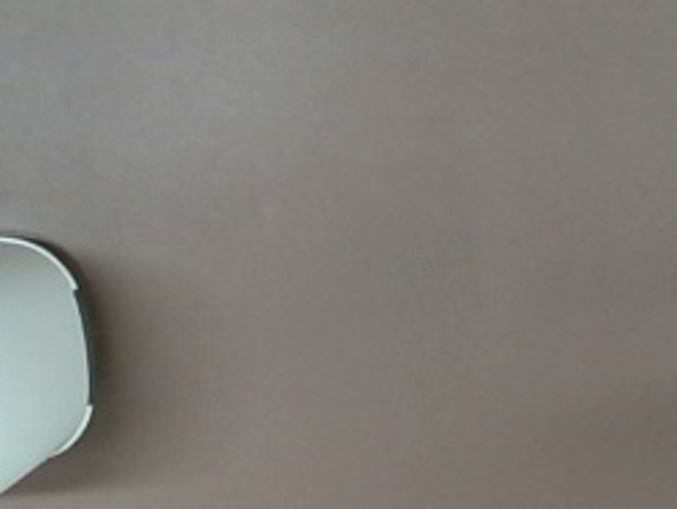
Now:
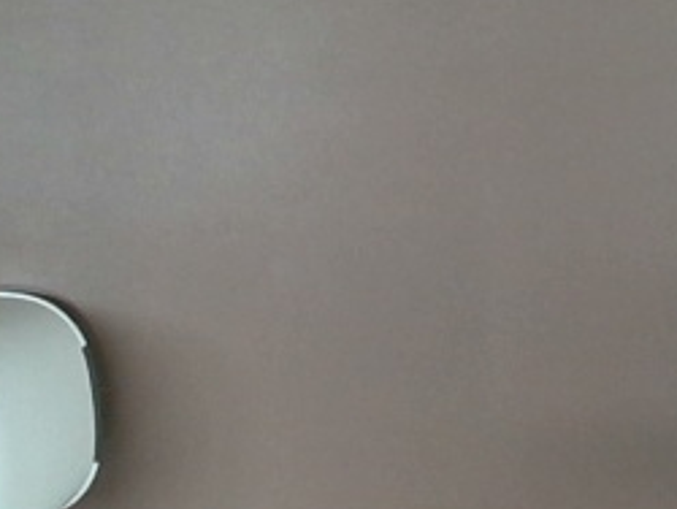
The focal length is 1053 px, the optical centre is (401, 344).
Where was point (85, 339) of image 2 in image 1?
[76, 283]
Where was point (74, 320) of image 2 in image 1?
[65, 264]
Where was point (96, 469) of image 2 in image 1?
[90, 412]
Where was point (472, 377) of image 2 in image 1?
[464, 318]
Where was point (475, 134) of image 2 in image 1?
[464, 72]
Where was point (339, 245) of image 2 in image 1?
[329, 186]
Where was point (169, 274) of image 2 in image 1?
[159, 218]
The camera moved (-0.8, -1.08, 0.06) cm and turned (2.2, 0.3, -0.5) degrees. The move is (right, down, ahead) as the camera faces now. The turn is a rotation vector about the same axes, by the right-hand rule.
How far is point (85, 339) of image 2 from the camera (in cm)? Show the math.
Match in image 1: (76, 283)
Lens distortion: small
With the camera's turn undone = (76, 283) rotated by (-2.2, -0.3, 0.5) degrees = (71, 321)
Disparity in y = 321 − 339 = -18 px
Pixels from centre = 321 − 344 = -23 px
Depth = (focal length × move down − pixels from centre × move ahead) / disparity = (1053 × (-1.08) − (-23) × 0.06) / (-18) = (-1137.24 − (-1.38)) / (-18) = -1135.86 / (-18) = 63.1 cm
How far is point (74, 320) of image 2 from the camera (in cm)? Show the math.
Match in image 1: (65, 264)
Lens distortion: small
With the camera's turn undone = (65, 264) rotated by (-2.2, -0.3, 0.5) degrees = (60, 302)
Disparity in y = 302 − 320 = -18 px
Pixels from centre = 302 − 344 = -42 px
Depth = (focal length × move down − pixels from centre × move ahead) / disparity = (1053 × (-1.08) − (-42) × 0.06) / (-18) = (-1137.24 − (-2.52)) / (-18) = -1134.72 / (-18) = 63.0 cm
